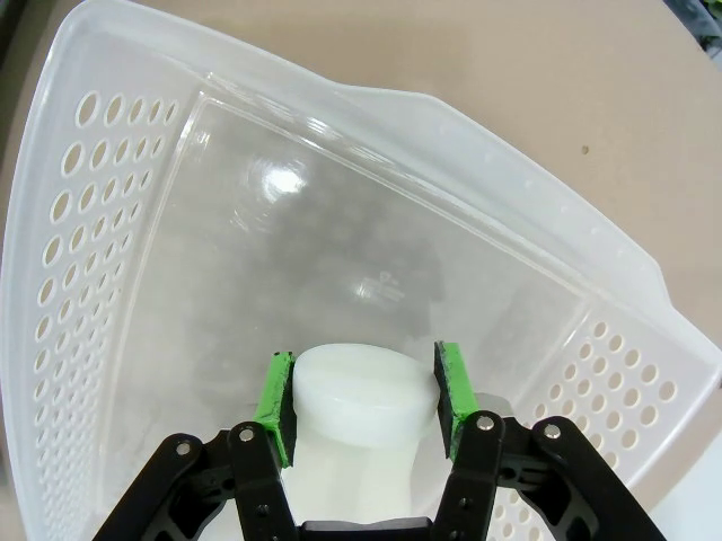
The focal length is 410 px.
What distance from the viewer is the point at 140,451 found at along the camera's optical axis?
0.602 feet

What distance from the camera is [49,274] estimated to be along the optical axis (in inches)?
3.43

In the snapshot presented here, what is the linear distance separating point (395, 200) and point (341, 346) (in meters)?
0.058

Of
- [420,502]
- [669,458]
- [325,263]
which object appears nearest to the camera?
[325,263]

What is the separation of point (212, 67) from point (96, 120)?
2.25 inches

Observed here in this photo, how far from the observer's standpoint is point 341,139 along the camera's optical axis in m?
0.138

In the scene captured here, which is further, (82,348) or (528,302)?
(528,302)

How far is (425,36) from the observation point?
124 millimetres

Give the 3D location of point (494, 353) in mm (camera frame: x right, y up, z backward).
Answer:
(60, -34, -178)

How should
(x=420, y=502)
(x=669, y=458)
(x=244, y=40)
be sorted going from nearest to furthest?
(x=244, y=40) → (x=420, y=502) → (x=669, y=458)

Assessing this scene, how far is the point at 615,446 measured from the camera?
0.133 meters

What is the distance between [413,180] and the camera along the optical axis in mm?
146

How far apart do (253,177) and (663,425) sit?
17.8 cm

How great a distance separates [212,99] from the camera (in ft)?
0.412

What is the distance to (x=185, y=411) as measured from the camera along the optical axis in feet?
0.574

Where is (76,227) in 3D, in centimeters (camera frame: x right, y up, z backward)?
(-7.8, 1.4, -9.2)

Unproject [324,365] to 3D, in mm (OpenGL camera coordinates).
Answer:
(-14, -31, -143)

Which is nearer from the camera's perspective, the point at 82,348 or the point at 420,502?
the point at 82,348

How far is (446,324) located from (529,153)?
7.7 centimetres

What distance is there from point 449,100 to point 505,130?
2.5 cm

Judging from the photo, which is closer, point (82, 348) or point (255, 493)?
point (255, 493)

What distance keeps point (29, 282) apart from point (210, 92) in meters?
0.086

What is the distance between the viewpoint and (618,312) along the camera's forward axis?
15.7cm
